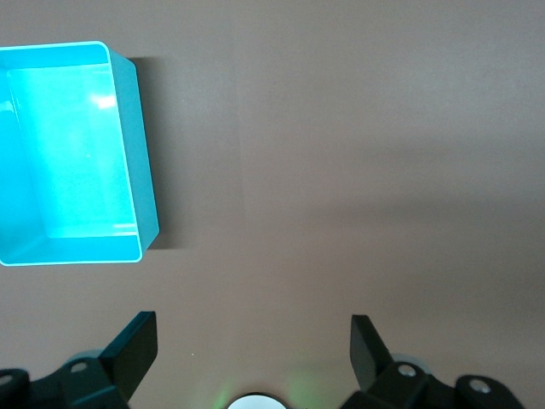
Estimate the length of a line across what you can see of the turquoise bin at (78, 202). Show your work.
True size ≈ 33.0 cm
Opposite edges: (73, 42), (79, 262)
Size in pixels = √((79 - 73)² + (262 - 42)²) = 220 px
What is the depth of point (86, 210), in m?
0.608
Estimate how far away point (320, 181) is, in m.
0.575
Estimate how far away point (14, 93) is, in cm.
55.5
